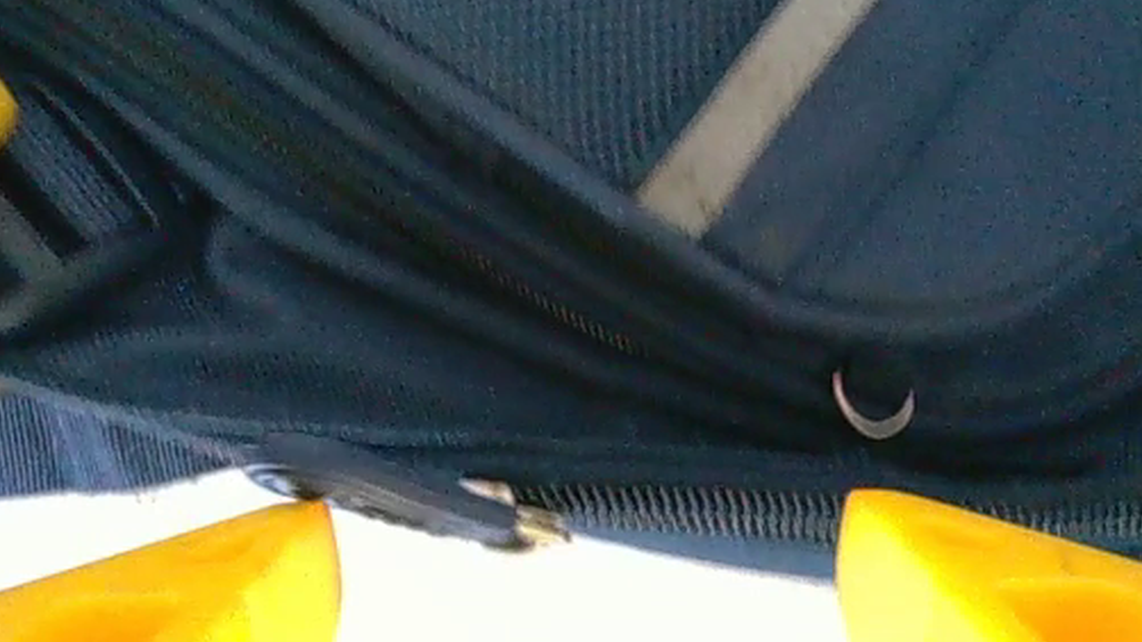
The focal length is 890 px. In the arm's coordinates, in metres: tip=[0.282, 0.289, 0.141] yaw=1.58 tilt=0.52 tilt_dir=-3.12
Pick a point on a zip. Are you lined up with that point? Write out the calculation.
Zip: pixel (644, 504)
Where the gripper would land: (591, 480)
Gap right in the picture ≈ 0.008 m
Gap up in the picture ≈ -0.003 m
Picture right, in the arm's axes = (cos(yaw), sin(yaw)) = (cos(1.58), sin(1.58)) = (-0.009, 1.000)
Picture up, in the arm's axes = (-sin(yaw), cos(yaw)) = (-1.000, -0.009)
Move = gap right × picture right + gap up × picture up = 0.008 × (-0.009, 1.000) + (-0.003) × (-1.000, -0.009) = (0.003, 0.008) m
Goal = tip + move = (0.282, 0.289) + (0.003, 0.008) = (0.285, 0.297) m
Distance to move = √(0.003² + 0.008²) = 0.009 m
Lined up (within 0.02 m)? 0.009 < 0.02, so yes
